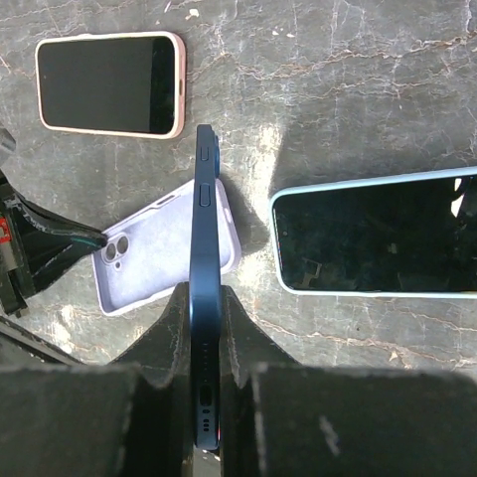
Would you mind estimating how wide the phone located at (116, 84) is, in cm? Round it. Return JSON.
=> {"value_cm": 8}
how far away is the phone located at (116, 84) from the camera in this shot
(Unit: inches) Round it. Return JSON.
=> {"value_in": 12}
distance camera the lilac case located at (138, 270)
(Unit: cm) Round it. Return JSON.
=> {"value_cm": 36}
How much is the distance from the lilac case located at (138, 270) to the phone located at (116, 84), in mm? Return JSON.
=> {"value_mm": 159}
